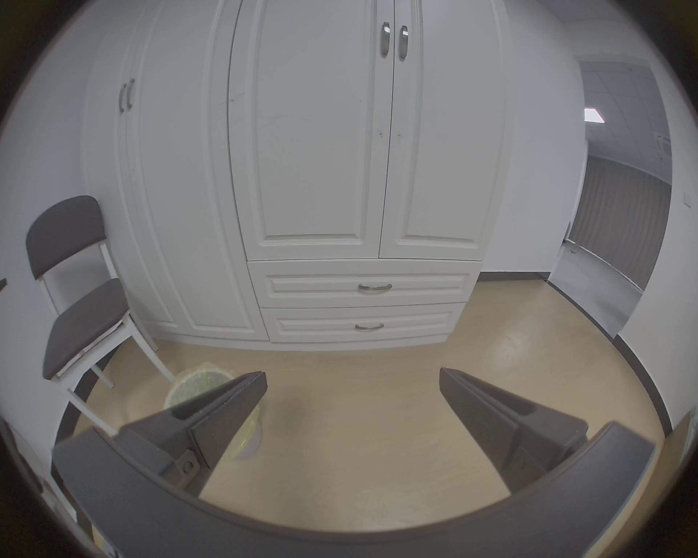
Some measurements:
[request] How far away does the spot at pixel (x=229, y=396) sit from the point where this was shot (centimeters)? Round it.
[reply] 6 cm
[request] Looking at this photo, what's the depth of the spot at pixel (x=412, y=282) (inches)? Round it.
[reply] 24 in
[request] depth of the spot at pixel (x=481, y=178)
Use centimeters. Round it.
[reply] 44 cm
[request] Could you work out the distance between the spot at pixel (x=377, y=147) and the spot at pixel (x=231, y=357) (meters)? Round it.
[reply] 0.94 m
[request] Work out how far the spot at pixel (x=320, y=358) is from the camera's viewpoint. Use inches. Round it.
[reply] 30 in
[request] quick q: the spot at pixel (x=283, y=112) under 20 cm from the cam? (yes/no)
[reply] No
